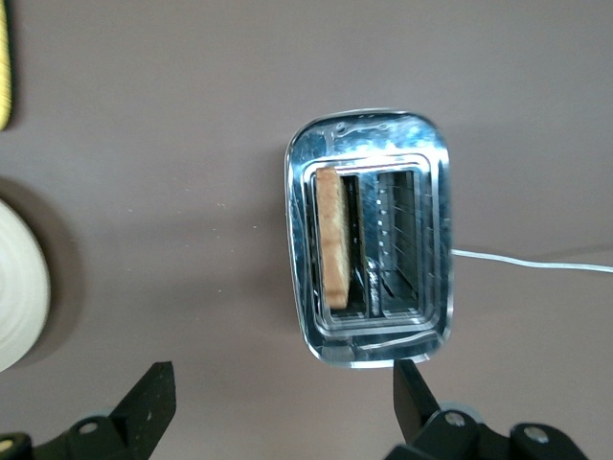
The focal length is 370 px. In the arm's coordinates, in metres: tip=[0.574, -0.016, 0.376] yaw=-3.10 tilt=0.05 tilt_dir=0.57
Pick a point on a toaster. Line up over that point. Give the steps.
Toaster: pixel (370, 244)
Going straight down, the gripper lands at: (304, 265)
Offset right in the picture ≈ 0.063 m
Offset up in the picture ≈ 0.019 m
Picture right, in the arm's axes = (cos(yaw), sin(yaw)) = (cos(-3.10), sin(-3.10)) = (-0.999, -0.042)
Picture up, in the arm's axes = (-sin(yaw), cos(yaw)) = (0.042, -0.999)
Move = offset right * picture right + offset up * picture up = 0.063 * (-0.999, -0.042) + 0.019 * (0.042, -0.999) = (-0.062, -0.022) m
Goal = tip + move = (0.574, -0.016) + (-0.062, -0.022) = (0.512, -0.038) m
Length of the move = sqrt((-0.062)^2 + (-0.022)^2) = 0.066 m
Lined up to begin with (within 0.02 m)? 0.066 >= 0.02, so no
